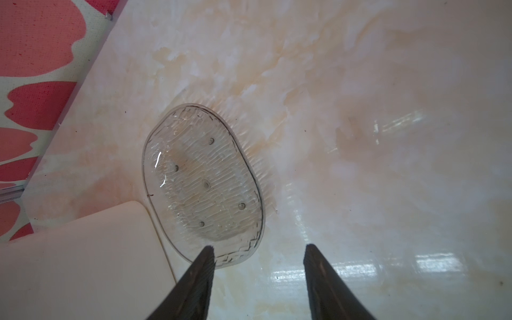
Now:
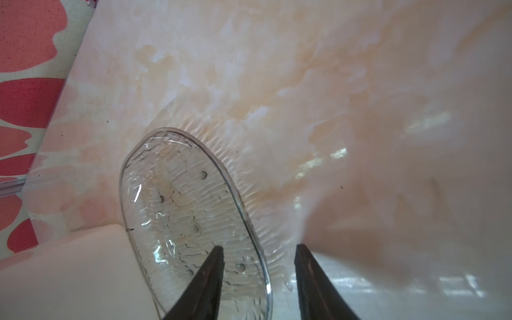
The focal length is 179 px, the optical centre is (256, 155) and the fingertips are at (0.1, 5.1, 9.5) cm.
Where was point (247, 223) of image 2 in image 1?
[250, 168]
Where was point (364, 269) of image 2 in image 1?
[322, 187]
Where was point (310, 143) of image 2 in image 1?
[284, 105]
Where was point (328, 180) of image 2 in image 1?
[297, 128]
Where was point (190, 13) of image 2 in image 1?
[199, 23]
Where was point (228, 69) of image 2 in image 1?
[228, 61]
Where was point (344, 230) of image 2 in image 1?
[307, 158]
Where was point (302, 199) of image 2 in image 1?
[281, 144]
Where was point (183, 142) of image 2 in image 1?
[196, 116]
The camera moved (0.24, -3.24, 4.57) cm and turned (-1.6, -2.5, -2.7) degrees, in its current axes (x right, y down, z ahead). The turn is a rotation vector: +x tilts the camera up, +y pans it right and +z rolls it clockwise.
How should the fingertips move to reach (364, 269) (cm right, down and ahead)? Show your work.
Same point in image 1: (322, 187)
Lens distortion: small
Corrected for the turn = (322, 187) rotated by (1.6, 2.5, 2.7) degrees = (329, 186)
Disparity in y = 186 - 269 = -83 px
Pixels from centre = 186 - 155 = 31 px
Depth = (focal length * move down - pixels from centre * move ahead) / disparity = (179 * (-3.24) - 31 * 4.57) / (-83) = (-579.96 - 141.67) / (-83) = -721.63 / (-83) = 8.7 cm
Right of the camera ≈ 5.3 cm
Down from the camera ≈ 5.2 cm
Offset = (right, down, depth) - fingertips = (5.3, 5.2, 8.7) - (0.1, 5.1, 9.5) = (5.2, 0.1, -0.8) cm
Would the fingertips close on that exact spot? no
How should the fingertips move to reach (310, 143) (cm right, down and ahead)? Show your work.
Same point in image 1: (284, 105)
Lens distortion: small, but non-square pixels can throw off triangulation
Depth ≈ 8.8 cm
Right of the camera = (x - centre x) * depth / focal length = (310 - 256) * 8.8 / 179 = 2.7 cm
Down from the camera = (y - centre y) * depth / focal length = (143 - 155) * 8.8 / 179 = -0.6 cm
Offset = (right, down, depth) - fingertips = (2.7, -0.6, 8.8) - (0.1, 5.1, 9.5) = (2.6, -5.7, -0.7) cm
Would the fingertips close on that exact spot? no
